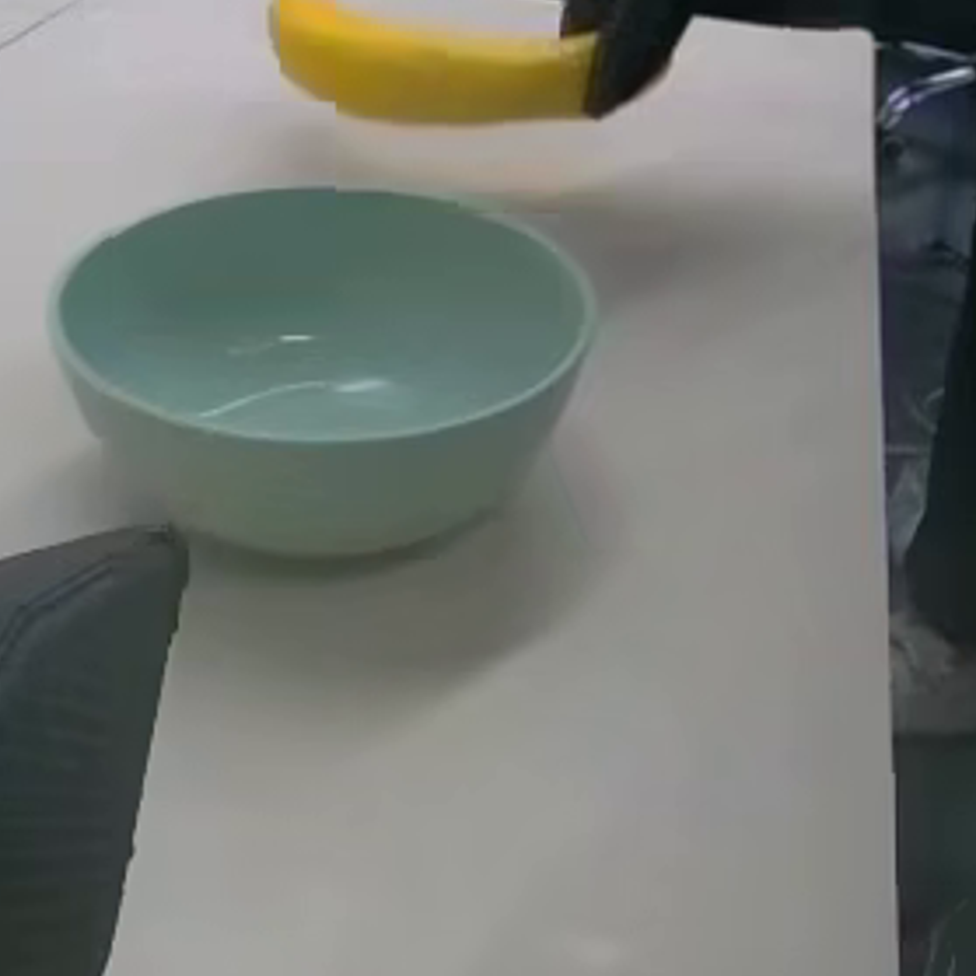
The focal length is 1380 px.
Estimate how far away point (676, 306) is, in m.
0.447
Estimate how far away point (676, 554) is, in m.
0.346
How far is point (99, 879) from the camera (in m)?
0.082
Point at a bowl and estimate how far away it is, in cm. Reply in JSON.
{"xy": [330, 372], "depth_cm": 37.5}
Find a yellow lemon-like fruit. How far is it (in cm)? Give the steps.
Position in the image: (414, 75)
Edges: (271, 20), (582, 106)
Size in pixels = sqrt((582 - 271)**2 + (106 - 20)**2) = 323 px
Physical size ~ 11.7 cm
Depth = focal length * physical size / size in pixels = 1380 * 11.7 / 323 = 50.0 cm
